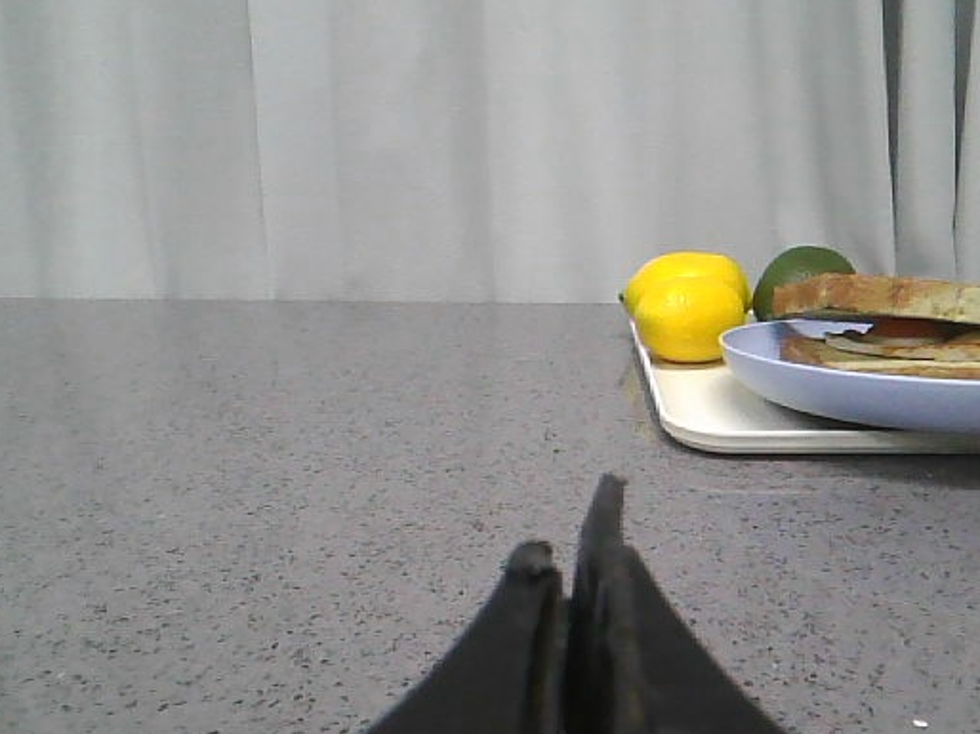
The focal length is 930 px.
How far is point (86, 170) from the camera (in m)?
0.74
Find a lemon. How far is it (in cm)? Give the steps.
Pixel: (683, 315)
Opposite edges: (633, 318), (744, 318)
Apparent span = 744 − 633 = 111 px
True span ≈ 7.1 cm
Distance = focal length × true span / apparent span = 930 × 7.1 / 111 = 59.5 cm
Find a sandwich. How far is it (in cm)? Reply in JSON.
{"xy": [929, 326], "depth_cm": 49.7}
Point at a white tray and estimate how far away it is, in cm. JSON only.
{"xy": [704, 410], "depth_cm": 51.8}
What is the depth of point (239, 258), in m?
0.76
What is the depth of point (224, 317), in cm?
72.8
